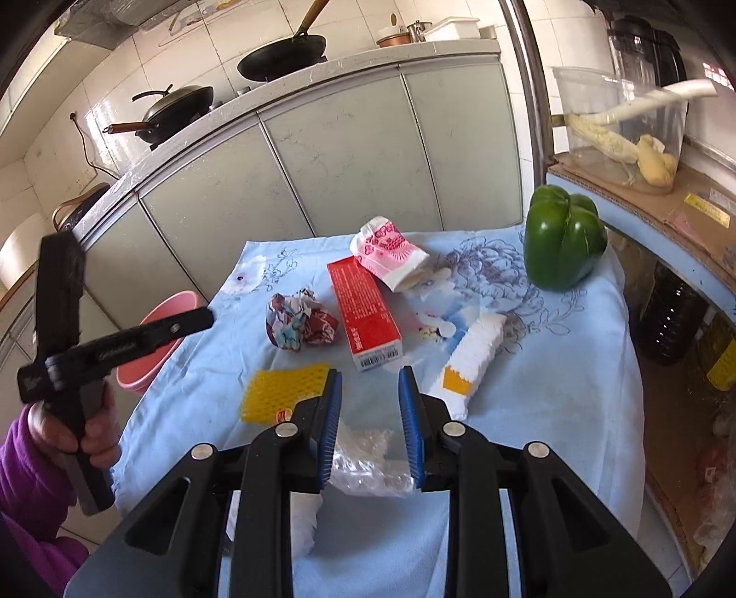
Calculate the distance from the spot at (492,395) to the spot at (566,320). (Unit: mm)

95 millimetres

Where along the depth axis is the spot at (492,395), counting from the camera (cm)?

18.1 centimetres

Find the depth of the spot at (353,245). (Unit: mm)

305 millimetres

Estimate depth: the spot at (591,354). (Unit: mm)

166 millimetres

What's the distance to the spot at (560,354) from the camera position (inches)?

7.1 inches

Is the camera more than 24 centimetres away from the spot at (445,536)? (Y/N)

N

